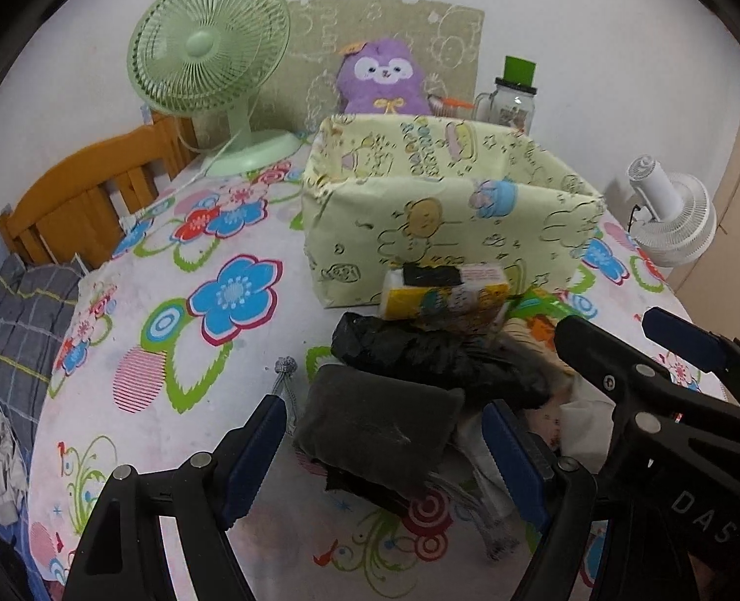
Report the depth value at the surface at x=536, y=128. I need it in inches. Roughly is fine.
Roughly 20 inches.

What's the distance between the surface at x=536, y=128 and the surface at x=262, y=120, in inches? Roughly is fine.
Best guess: 23 inches.

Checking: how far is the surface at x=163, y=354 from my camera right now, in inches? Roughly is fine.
Its depth is about 7 inches.

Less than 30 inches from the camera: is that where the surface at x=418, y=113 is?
yes

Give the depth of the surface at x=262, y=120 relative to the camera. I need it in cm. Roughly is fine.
49 centimeters, roughly.

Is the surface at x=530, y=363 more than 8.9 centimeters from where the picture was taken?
yes

